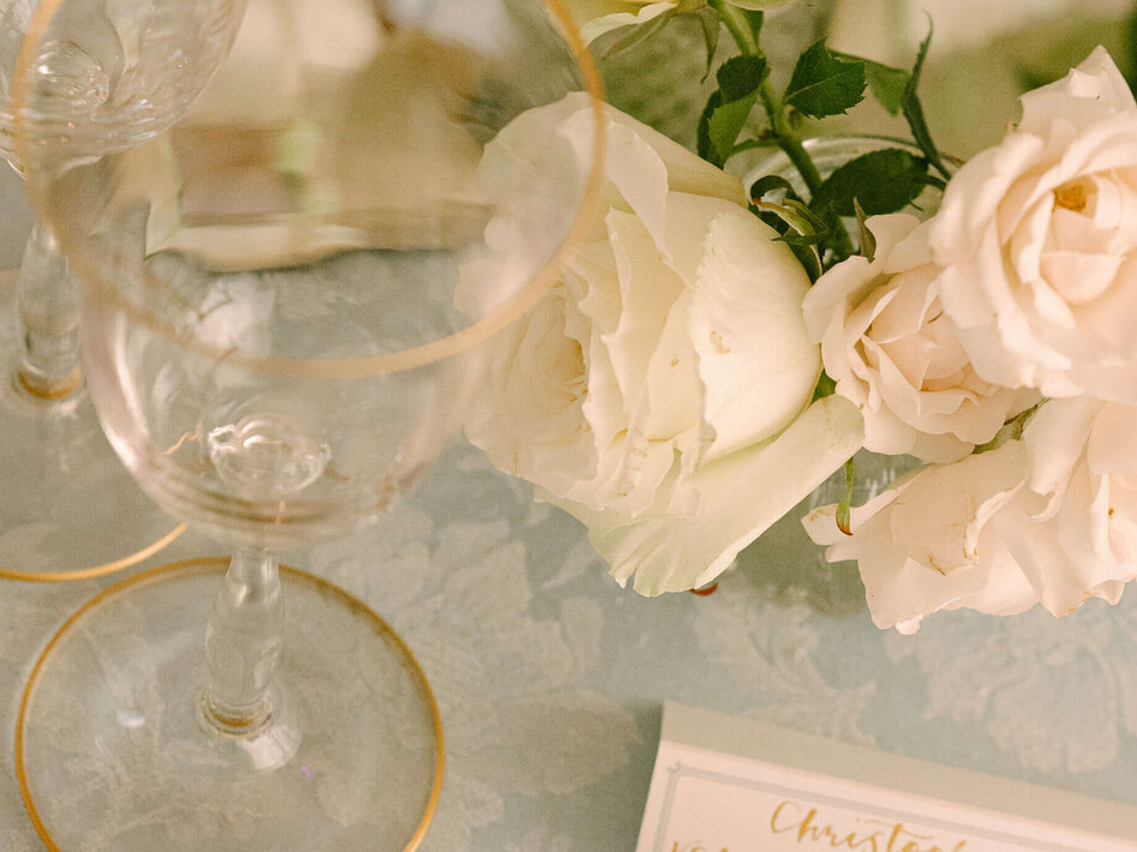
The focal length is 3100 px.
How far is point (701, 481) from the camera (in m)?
0.50
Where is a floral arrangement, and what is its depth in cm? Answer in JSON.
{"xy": [890, 299], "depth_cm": 47.6}
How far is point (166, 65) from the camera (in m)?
0.54
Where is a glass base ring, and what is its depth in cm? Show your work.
Location: (215, 783)
Endpoints: (16, 736), (440, 783)
Span in the image = sqrt((440 - 16)^2 + (783 - 736)^2) = 427 px
Actual span: about 8.2 cm
Distance = focal length * actual span / span in the image = 3100 * 8.2 / 427 = 59.5 cm
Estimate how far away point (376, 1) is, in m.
0.52
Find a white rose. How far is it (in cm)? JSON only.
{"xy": [1091, 491], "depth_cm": 47.9}
